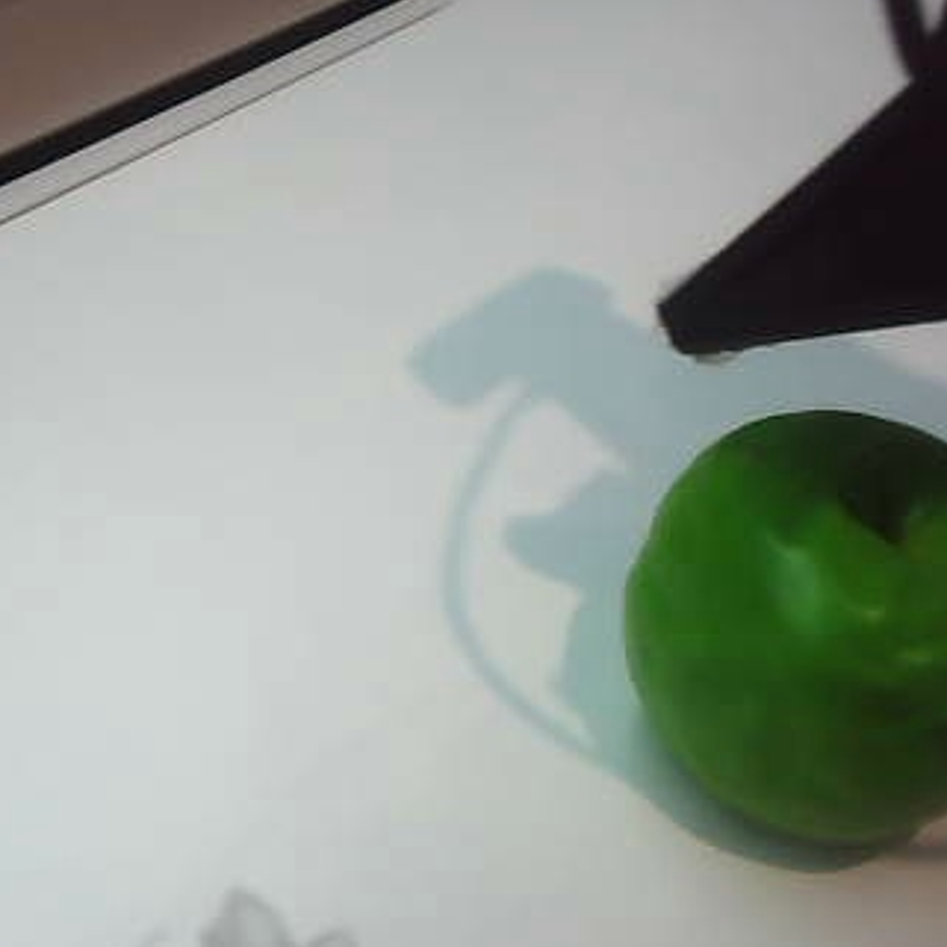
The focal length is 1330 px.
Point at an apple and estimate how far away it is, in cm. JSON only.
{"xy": [854, 626], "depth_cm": 22.6}
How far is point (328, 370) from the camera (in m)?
0.37
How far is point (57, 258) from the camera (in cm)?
38.8
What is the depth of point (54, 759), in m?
0.27
